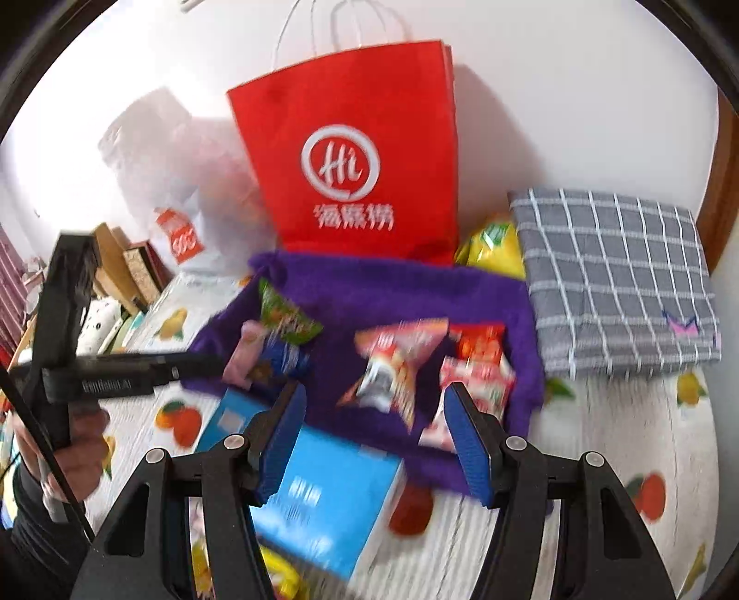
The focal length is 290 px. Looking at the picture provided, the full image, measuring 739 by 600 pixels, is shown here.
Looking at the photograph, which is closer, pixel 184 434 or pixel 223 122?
pixel 184 434

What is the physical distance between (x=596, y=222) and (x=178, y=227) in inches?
22.13

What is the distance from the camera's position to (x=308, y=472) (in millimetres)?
160

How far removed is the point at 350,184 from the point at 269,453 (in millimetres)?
267

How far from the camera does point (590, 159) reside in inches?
10.10

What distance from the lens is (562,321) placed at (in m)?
0.228

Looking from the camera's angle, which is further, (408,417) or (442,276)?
(442,276)

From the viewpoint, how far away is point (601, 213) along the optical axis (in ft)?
0.843

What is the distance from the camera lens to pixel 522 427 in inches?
7.15

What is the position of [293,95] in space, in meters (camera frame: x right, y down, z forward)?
(-0.079, -0.210, 0.205)

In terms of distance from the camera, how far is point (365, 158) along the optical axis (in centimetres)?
24.5

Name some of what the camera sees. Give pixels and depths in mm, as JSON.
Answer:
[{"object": "white check", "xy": [614, 277], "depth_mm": 242}, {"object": "yellow packet", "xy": [494, 245], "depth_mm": 302}]

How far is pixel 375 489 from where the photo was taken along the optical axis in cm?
15.0

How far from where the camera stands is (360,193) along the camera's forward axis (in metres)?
0.278

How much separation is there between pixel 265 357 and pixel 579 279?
33.7 cm

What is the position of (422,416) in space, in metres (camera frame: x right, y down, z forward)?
(0.041, 0.088, 0.232)

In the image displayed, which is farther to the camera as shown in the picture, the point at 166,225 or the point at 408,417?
the point at 166,225

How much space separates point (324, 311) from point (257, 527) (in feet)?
0.801
